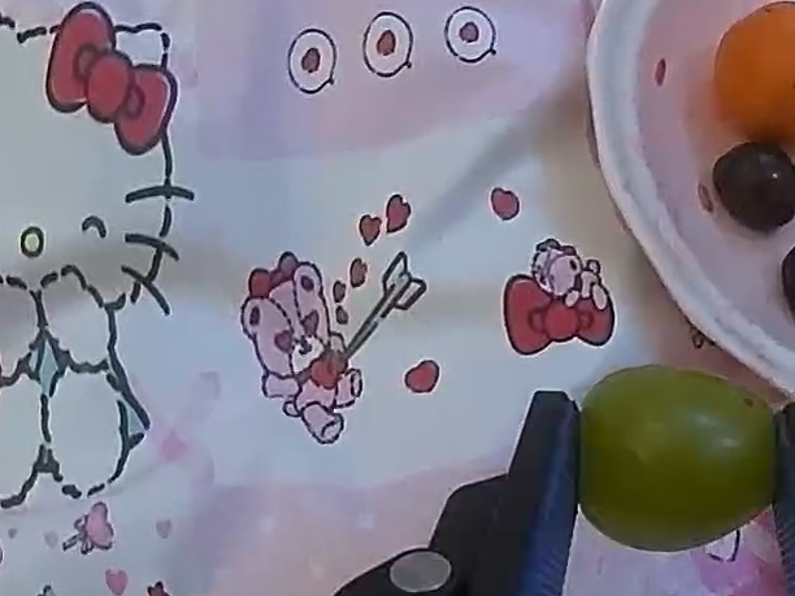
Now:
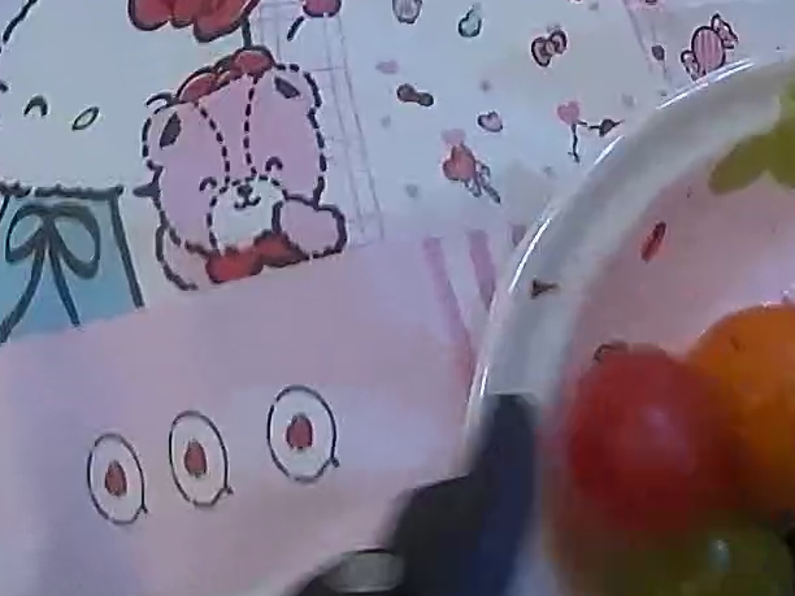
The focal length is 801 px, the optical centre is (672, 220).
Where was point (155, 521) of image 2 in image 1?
[339, 88]
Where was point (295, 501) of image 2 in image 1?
[458, 77]
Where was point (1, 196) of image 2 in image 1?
out of view
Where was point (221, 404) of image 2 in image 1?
[412, 9]
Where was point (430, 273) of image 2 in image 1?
out of view
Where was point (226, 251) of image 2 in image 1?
out of view
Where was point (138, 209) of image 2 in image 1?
out of view
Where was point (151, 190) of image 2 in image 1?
out of view
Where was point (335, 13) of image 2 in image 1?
out of view
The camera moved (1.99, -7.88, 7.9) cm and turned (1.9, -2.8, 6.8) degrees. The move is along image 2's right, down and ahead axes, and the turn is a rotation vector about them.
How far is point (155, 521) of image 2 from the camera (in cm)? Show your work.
In image 1: (339, 88)
Lens distortion: too large to triangulate
Depth by eye ≈ 12.5 cm
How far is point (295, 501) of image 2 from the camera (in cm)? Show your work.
In image 1: (458, 77)
Lens distortion: too large to triangulate
Depth by eye ≈ 13.2 cm
